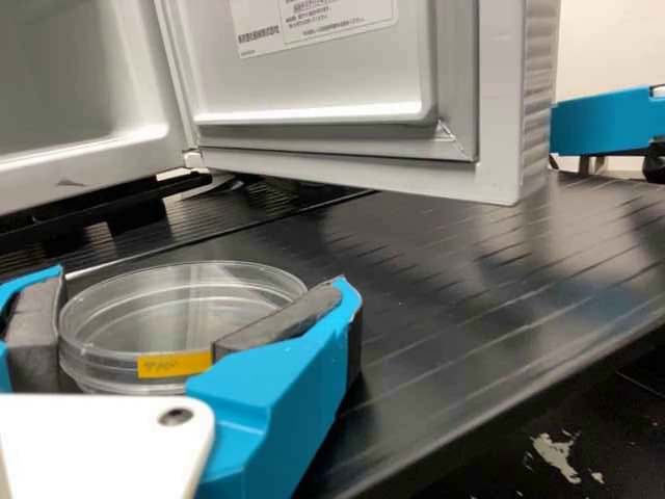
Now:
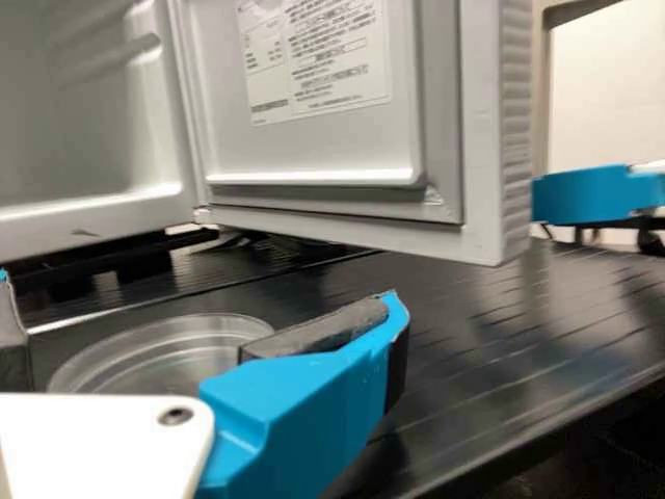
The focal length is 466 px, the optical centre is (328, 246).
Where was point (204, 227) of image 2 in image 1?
[195, 171]
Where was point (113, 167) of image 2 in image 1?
[93, 110]
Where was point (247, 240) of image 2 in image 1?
[242, 183]
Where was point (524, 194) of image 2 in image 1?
[543, 125]
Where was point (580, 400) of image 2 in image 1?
[602, 342]
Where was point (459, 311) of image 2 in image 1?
[469, 251]
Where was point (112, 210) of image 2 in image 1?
[97, 157]
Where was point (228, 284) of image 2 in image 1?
[225, 231]
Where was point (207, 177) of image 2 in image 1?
[194, 117]
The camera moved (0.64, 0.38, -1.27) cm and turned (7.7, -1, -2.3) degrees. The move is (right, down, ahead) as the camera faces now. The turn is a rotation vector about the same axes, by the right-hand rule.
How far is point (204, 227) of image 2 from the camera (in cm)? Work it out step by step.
Match in image 1: (195, 171)
Lens distortion: small
With the camera's turn undone = (195, 171) rotated by (-7.7, 1, 2.3) degrees = (207, 229)
Parallax in x = 207 - 204 = 3 px, too small to triangulate
Depth by eye ~ 48.7 cm
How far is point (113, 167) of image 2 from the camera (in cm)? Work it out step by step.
Match in image 1: (93, 110)
Lens distortion: small
With the camera's turn undone = (93, 110) rotated by (-7.7, 1, 2.3) degrees = (114, 168)
Parallax in x = 114 - 113 = 1 px, too small to triangulate
Depth by eye ~ 55.6 cm
